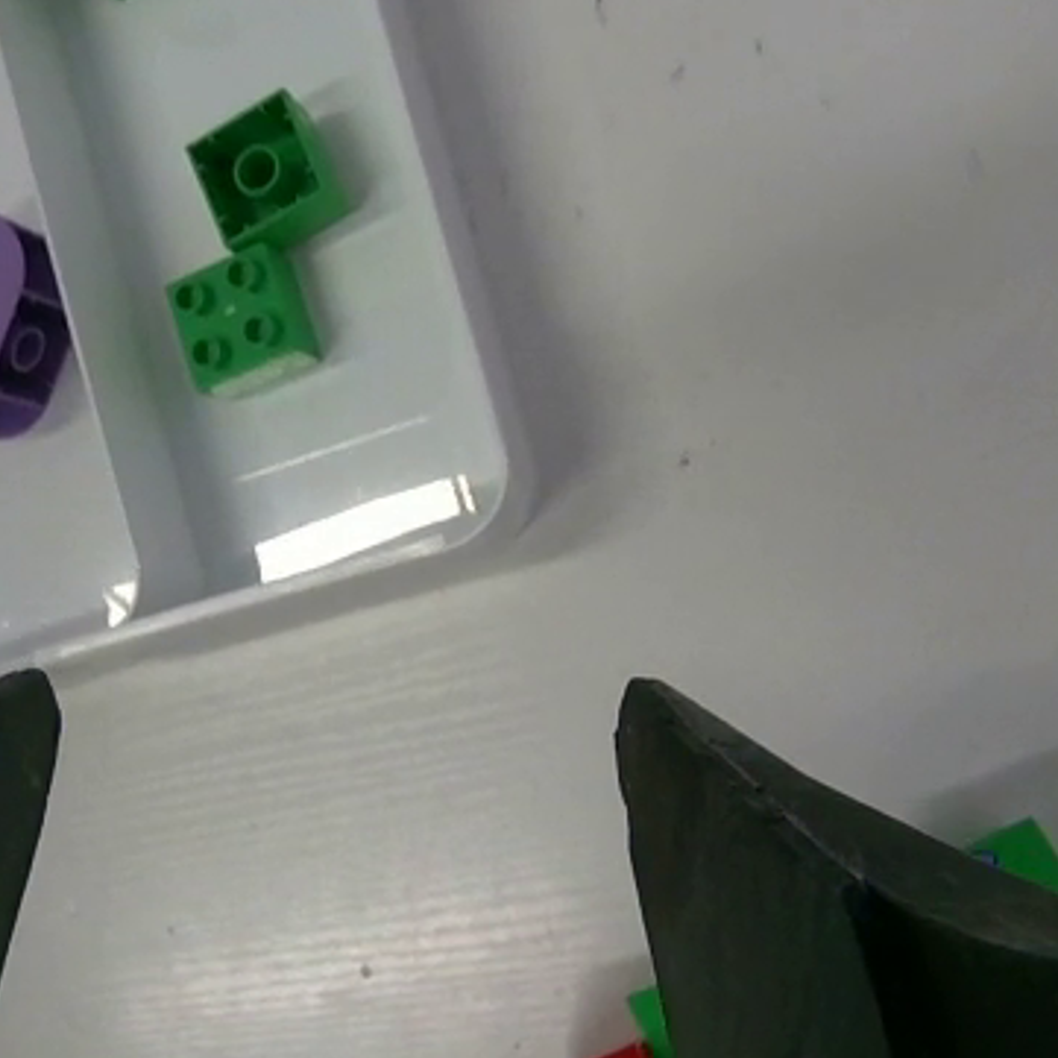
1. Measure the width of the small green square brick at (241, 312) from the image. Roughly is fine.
35 mm
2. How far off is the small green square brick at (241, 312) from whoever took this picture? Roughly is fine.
308 mm
